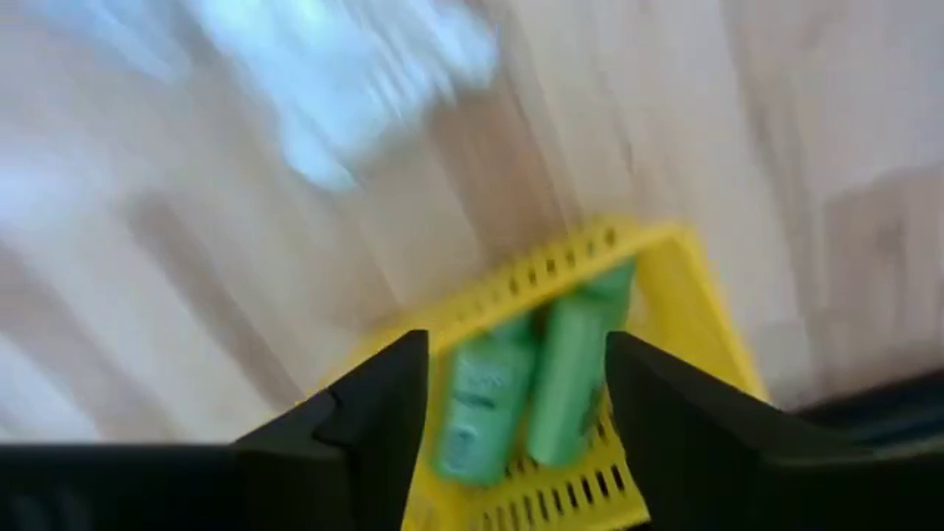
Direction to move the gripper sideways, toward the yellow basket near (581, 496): right.
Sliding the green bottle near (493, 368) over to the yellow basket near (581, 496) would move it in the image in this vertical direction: down.
